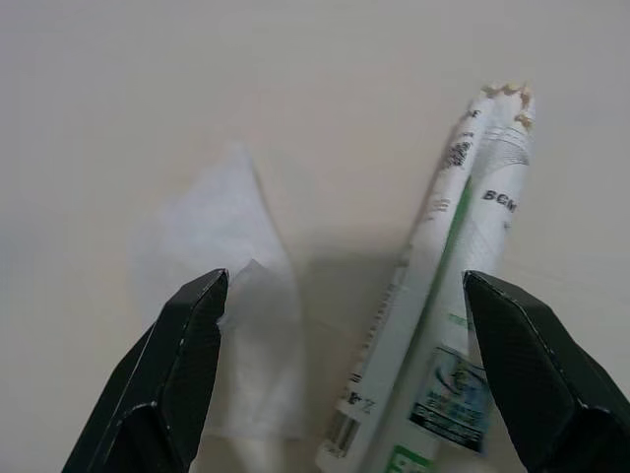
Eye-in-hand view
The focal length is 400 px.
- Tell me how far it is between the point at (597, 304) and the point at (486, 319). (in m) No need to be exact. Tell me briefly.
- Around 0.04 meters.
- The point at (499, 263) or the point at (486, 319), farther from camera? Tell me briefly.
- My answer is the point at (499, 263).
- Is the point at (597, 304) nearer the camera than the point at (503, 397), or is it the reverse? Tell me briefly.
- That would be the point at (503, 397).
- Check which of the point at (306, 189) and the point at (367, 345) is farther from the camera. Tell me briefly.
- It would be the point at (306, 189).
